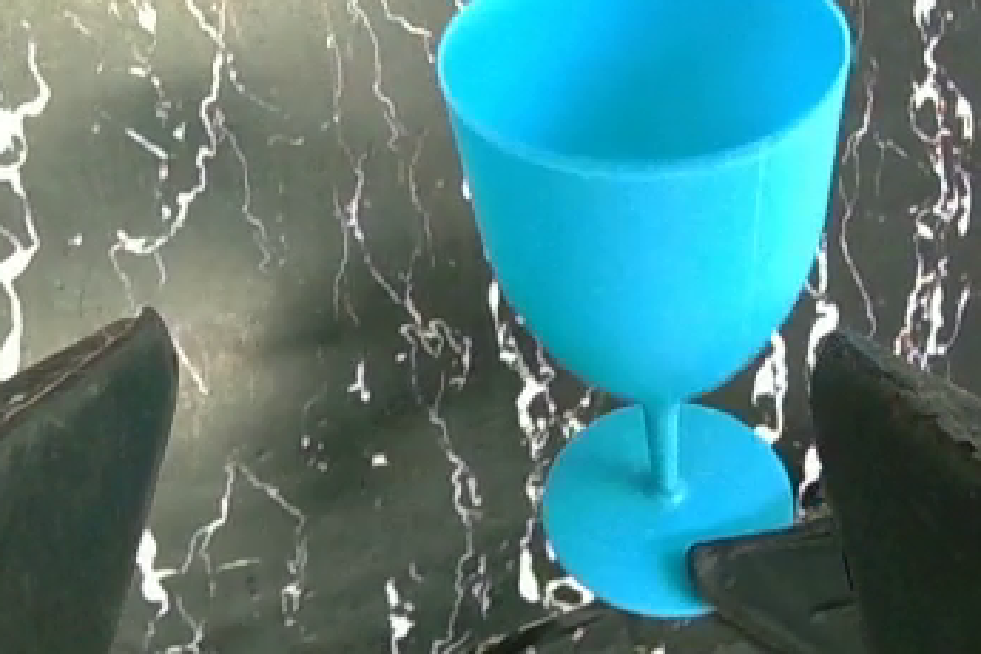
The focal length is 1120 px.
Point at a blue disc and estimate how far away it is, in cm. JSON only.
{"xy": [618, 535], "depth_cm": 31.5}
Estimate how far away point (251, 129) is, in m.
0.418
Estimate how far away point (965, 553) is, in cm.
9.8
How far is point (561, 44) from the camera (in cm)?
25.8
